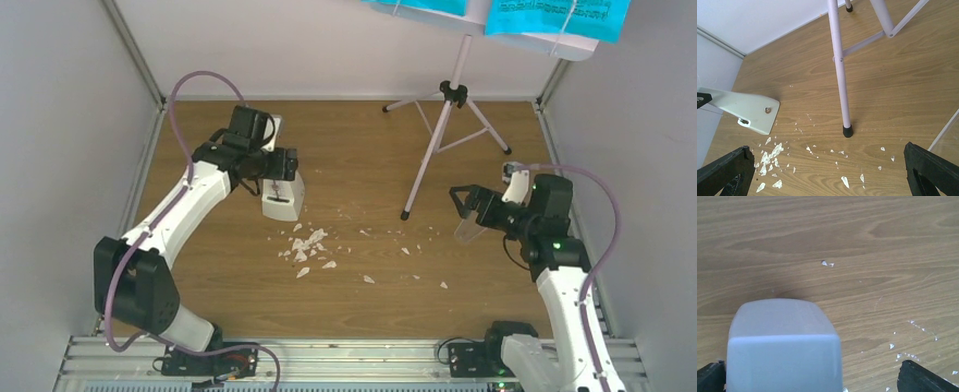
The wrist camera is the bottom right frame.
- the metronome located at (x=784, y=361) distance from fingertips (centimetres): 2.5
